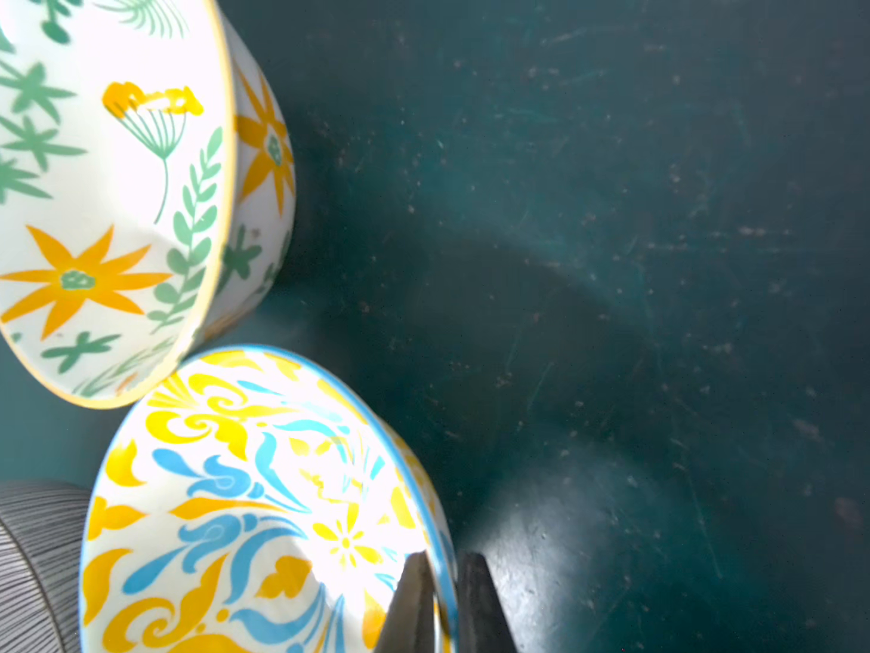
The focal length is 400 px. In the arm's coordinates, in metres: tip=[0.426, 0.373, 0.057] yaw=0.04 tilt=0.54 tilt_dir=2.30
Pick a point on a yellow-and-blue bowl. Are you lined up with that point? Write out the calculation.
Yellow-and-blue bowl: pixel (235, 546)
Going straight down, the gripper lands at: (477, 506)
Gap right in the picture ~ -0.074 m
Gap up in the picture ~ -0.012 m
Picture right, in the arm's axes = (cos(yaw), sin(yaw)) = (cos(0.04), sin(0.04)) = (0.999, 0.040)
Picture up, in the arm's axes = (-sin(yaw), cos(yaw)) = (-0.040, 0.999)
Move = gap right * picture right + gap up * picture up = -0.074 * (0.999, 0.040) + (-0.012) * (-0.040, 0.999) = (-0.073, -0.015) m
Target = tip + move = (0.426, 0.373) + (-0.073, -0.015) = (0.353, 0.358) m
Length of the move = sqrt((-0.073)**2 + (-0.015)**2) = 0.075 m
Lined up (within 0.02 m)? 0.075 >= 0.02, so no
